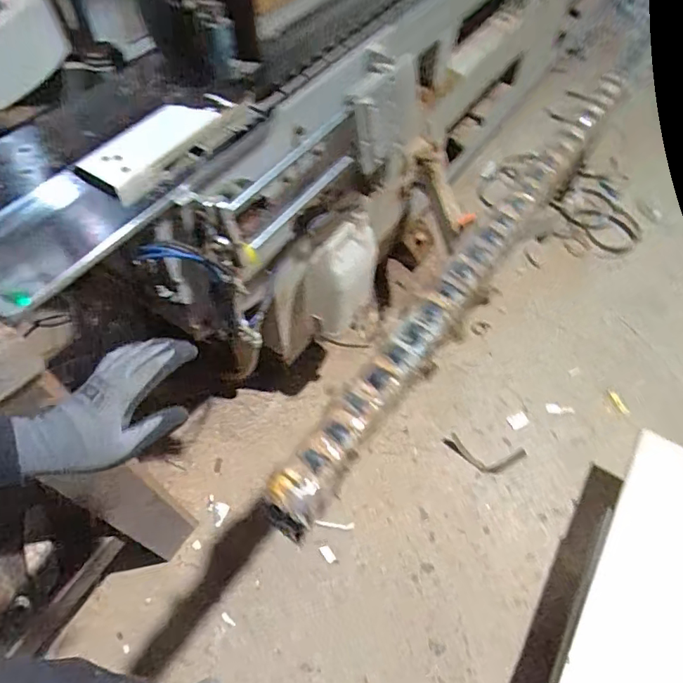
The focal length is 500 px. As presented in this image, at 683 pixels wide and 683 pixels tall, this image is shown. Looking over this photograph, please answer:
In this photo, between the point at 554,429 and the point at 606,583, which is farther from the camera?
the point at 554,429

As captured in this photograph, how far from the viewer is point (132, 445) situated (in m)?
0.49

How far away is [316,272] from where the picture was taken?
121.1 centimetres

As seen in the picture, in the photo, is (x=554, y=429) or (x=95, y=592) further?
(x=554, y=429)

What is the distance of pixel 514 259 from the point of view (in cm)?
176.0

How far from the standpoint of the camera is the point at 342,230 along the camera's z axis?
114.1cm

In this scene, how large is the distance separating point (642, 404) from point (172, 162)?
1525mm

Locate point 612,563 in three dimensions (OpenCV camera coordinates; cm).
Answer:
(62.0, 50.9, 115.5)

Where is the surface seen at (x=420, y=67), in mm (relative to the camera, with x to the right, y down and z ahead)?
(184, -637, 1175)

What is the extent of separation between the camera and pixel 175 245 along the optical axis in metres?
0.76

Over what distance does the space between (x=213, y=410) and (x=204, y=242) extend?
85.1 cm

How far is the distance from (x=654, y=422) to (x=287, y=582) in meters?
1.19

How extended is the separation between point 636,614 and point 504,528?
36.4 cm

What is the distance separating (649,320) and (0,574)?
6.349 feet

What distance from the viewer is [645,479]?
1232 millimetres

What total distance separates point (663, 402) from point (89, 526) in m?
1.63

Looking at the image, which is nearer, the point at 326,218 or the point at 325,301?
the point at 326,218

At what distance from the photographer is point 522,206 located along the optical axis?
2.463 feet

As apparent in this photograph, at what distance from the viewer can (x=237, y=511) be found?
4.627 feet

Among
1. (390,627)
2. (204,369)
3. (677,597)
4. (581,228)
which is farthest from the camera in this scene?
(581,228)

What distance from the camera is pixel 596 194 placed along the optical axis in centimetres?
210.7

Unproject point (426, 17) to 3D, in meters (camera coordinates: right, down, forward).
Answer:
(0.176, -0.671, 1.047)

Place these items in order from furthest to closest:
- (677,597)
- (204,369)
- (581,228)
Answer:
1. (581,228)
2. (204,369)
3. (677,597)
